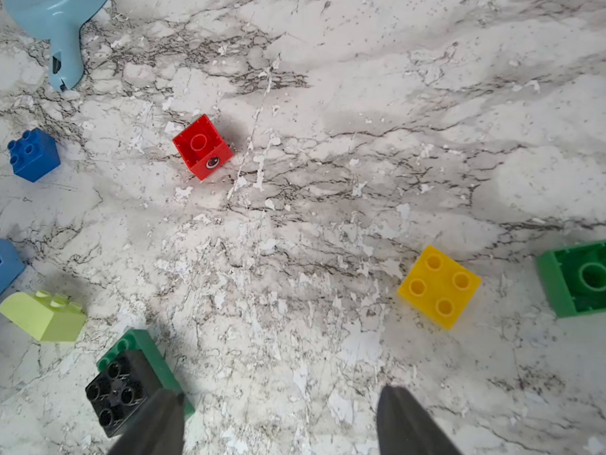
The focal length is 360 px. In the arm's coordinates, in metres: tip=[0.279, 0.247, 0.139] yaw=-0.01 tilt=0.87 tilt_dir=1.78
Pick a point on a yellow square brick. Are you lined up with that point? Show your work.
Yellow square brick: pixel (440, 285)
Going straight down, the gripper lands at: (329, 385)
Offset right in the picture ≈ 0.066 m
Offset up in the picture ≈ 0.050 m
Picture right, in the arm's axes = (cos(yaw), sin(yaw)) = (cos(-0.01), sin(-0.01)) = (1.000, -0.010)
Picture up, in the arm's axes = (-sin(yaw), cos(yaw)) = (0.010, 1.000)
Move = offset right * picture right + offset up * picture up = 0.066 * (1.000, -0.010) + 0.050 * (0.010, 1.000) = (0.067, 0.049) m
New position = tip + move = (0.279, 0.247) + (0.067, 0.049) = (0.346, 0.296) m
Distance to move = sqrt(0.067^2 + 0.049^2) = 0.083 m
Lined up (within 0.02 m)? 0.083 >= 0.02, so no
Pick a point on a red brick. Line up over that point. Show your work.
Red brick: pixel (203, 148)
Going straight down, the gripper lands at: (329, 385)
Offset right in the picture ≈ -0.081 m
Offset up in the picture ≈ 0.147 m
Picture right, in the arm's axes = (cos(yaw), sin(yaw)) = (cos(-0.01), sin(-0.01)) = (1.000, -0.010)
Picture up, in the arm's axes = (-sin(yaw), cos(yaw)) = (0.010, 1.000)
Move = offset right * picture right + offset up * picture up = -0.081 * (1.000, -0.010) + 0.147 * (0.010, 1.000) = (-0.080, 0.148) m
New position = tip + move = (0.279, 0.247) + (-0.080, 0.148) = (0.199, 0.395) m
Distance to move = sqrt((-0.080)^2 + 0.148^2) = 0.168 m
Already lined up (within 0.02 m)? 0.168 >= 0.02, so no
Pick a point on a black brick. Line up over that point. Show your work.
Black brick: pixel (114, 392)
Going straight down, the gripper lands at: (329, 385)
Offset right in the picture ≈ -0.118 m
Offset up in the picture ≈ -0.004 m
Picture right, in the arm's axes = (cos(yaw), sin(yaw)) = (cos(-0.01), sin(-0.01)) = (1.000, -0.010)
Picture up, in the arm's axes = (-sin(yaw), cos(yaw)) = (0.010, 1.000)
Move = offset right * picture right + offset up * picture up = -0.118 * (1.000, -0.010) + (-0.004) * (0.010, 1.000) = (-0.118, -0.003) m
New position = tip + move = (0.279, 0.247) + (-0.118, -0.003) = (0.161, 0.244) m
Distance to move = sqrt((-0.118)^2 + (-0.003)^2) = 0.118 m
Already lined up (within 0.02 m)? 0.118 >= 0.02, so no
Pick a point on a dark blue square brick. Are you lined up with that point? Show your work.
Dark blue square brick: pixel (32, 155)
Going straight down, the gripper lands at: (329, 385)
Offset right in the picture ≈ -0.242 m
Offset up in the picture ≈ 0.164 m
Picture right, in the arm's axes = (cos(yaw), sin(yaw)) = (cos(-0.01), sin(-0.01)) = (1.000, -0.010)
Picture up, in the arm's axes = (-sin(yaw), cos(yaw)) = (0.010, 1.000)
Move = offset right * picture right + offset up * picture up = -0.242 * (1.000, -0.010) + 0.164 * (0.010, 1.000) = (-0.240, 0.166) m
New position = tip + move = (0.279, 0.247) + (-0.240, 0.166) = (0.039, 0.413) m
Distance to move = sqrt((-0.240)^2 + 0.166^2) = 0.292 m
Lined up (within 0.02 m)? 0.292 >= 0.02, so no
